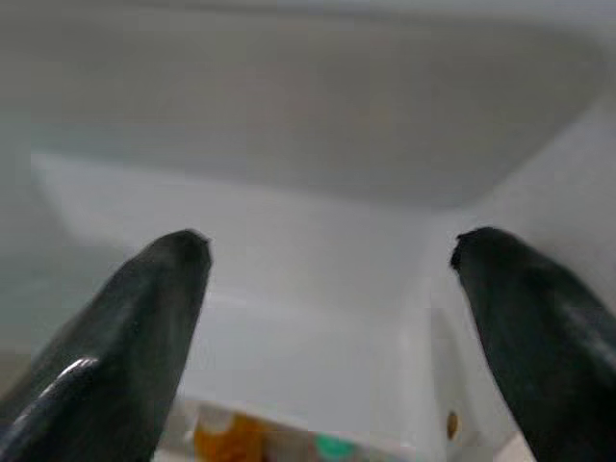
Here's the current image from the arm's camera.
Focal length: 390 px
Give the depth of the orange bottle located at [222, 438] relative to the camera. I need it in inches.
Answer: 13.8 in
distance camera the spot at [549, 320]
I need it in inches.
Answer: 2.5 in
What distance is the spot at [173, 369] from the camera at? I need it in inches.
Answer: 3.0 in
